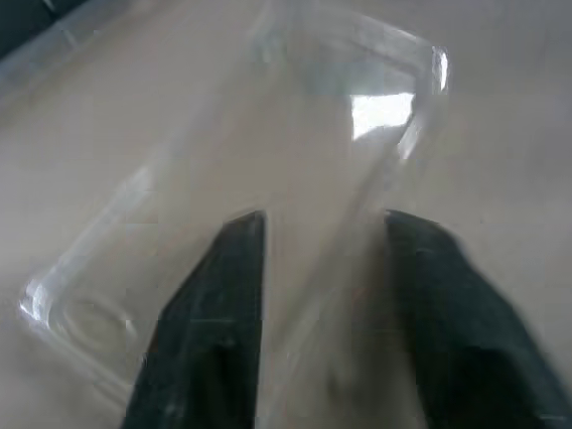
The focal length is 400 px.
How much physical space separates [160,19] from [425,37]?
0.10 metres

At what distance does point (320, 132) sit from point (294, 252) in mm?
40

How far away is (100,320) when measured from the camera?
98mm

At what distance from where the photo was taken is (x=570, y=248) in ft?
0.33

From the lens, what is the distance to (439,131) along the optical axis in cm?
11.8

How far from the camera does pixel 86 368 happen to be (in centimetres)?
9.3

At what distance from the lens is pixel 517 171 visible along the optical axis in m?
0.11

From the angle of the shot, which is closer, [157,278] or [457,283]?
[457,283]

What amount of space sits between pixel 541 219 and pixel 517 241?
0.42 inches

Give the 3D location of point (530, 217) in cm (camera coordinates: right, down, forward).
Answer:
(6.5, 0.1, 10.4)

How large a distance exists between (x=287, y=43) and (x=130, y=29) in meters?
0.06

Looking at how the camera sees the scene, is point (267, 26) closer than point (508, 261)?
No

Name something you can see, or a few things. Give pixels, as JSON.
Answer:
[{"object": "clear case", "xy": [268, 167]}]

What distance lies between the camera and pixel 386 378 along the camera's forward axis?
3.40 inches

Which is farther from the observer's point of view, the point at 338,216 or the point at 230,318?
the point at 338,216

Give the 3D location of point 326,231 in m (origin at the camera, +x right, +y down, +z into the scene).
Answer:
(0.011, 0.004, 0.105)

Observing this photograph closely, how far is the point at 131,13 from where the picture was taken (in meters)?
0.15

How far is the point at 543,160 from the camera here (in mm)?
111
